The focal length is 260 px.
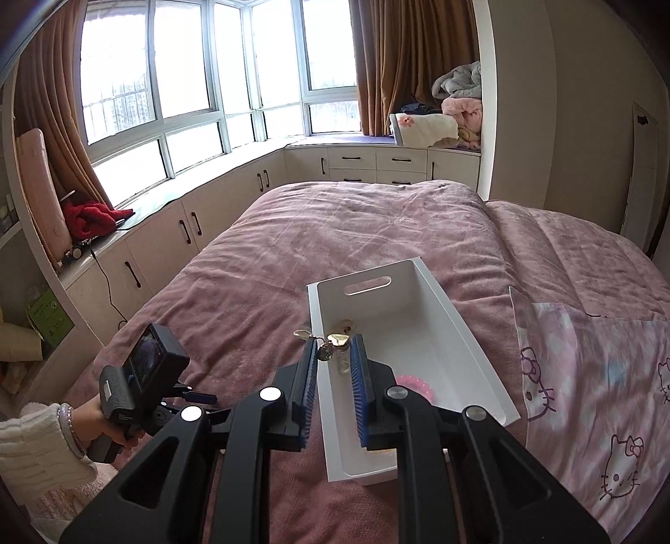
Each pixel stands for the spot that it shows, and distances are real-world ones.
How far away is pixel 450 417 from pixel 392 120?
185.6cm

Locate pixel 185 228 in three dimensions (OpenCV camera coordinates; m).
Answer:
(-0.725, -0.242, 1.083)

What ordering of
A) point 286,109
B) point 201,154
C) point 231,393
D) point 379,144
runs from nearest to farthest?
point 231,393 < point 379,144 < point 201,154 < point 286,109

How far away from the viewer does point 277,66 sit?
1869 mm

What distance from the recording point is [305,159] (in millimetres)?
1815

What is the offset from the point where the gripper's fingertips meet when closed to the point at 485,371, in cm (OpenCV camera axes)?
(15.5, 5.9, 9.1)

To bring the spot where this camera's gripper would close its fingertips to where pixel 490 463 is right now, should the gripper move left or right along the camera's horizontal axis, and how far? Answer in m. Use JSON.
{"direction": "right", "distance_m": 0.038}

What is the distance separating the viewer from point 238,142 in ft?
7.14

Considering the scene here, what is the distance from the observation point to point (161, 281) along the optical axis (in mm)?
982

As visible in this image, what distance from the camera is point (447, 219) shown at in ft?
1.99

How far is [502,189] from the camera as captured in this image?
3.901 feet

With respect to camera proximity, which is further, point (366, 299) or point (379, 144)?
point (379, 144)

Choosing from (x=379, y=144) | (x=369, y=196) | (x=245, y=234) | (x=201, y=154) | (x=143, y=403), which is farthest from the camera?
(x=201, y=154)

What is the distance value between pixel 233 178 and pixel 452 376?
1482 millimetres

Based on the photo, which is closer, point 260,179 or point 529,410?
point 529,410

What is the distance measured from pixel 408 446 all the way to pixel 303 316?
16.62 inches

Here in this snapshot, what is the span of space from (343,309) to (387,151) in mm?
1530

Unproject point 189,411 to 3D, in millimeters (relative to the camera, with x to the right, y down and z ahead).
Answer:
(-45, 41, 62)

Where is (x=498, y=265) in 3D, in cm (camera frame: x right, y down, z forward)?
(32.9, -2.7, 44.1)

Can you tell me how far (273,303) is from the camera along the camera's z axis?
0.50 metres

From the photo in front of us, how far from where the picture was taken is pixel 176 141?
1.48m

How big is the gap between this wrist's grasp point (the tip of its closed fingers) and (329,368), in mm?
164

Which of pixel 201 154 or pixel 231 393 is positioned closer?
pixel 231 393

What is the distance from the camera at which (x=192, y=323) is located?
0.47 m

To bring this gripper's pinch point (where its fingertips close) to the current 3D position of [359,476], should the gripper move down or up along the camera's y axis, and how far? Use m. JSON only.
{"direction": "down", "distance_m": 0.134}

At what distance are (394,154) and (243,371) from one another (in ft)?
5.49

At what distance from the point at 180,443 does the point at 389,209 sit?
0.77 metres
